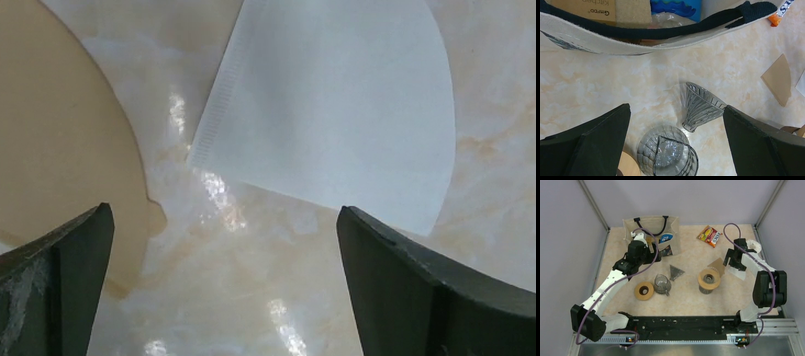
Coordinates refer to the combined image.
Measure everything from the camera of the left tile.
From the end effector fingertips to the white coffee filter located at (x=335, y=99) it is 7 cm.
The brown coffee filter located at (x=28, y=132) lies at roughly 19 cm from the camera.
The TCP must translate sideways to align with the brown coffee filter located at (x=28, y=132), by 9 cm to the left.
